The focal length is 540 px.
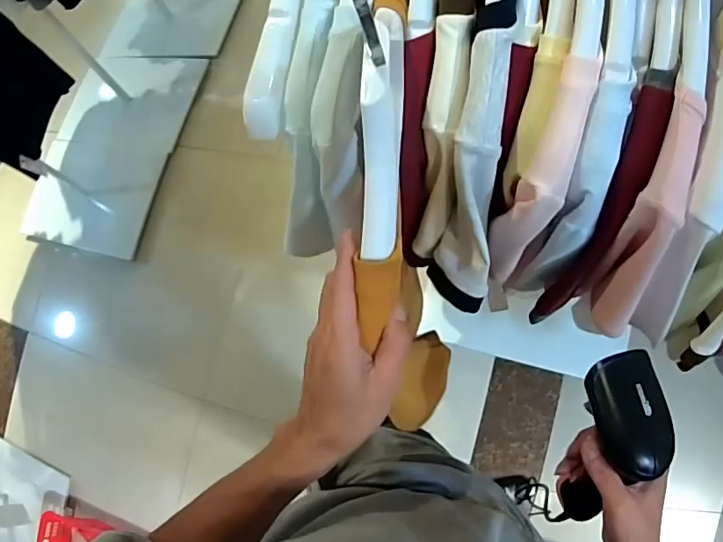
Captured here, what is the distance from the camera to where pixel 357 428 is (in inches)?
14.29

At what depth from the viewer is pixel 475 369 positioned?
4.986ft

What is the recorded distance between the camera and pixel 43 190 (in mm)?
1943

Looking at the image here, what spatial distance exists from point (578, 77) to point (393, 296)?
0.206 meters

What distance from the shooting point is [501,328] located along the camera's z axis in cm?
159.3

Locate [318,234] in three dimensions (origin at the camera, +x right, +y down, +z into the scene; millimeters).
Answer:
(-42, -35, 529)

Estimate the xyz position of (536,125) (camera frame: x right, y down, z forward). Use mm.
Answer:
(132, -109, 379)

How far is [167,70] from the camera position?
2.083 meters

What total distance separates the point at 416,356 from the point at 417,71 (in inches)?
11.42

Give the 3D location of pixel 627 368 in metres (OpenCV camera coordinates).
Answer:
(0.202, 0.075, 0.371)

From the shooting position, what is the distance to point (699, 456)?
5.253 ft

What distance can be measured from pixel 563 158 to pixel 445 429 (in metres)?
1.250

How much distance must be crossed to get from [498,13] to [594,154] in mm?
125

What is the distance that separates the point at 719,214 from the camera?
337 millimetres

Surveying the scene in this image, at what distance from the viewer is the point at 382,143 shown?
33.1 centimetres

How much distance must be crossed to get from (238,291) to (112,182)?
2.343 ft

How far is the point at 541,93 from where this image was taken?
373 millimetres

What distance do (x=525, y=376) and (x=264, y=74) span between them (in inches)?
52.90
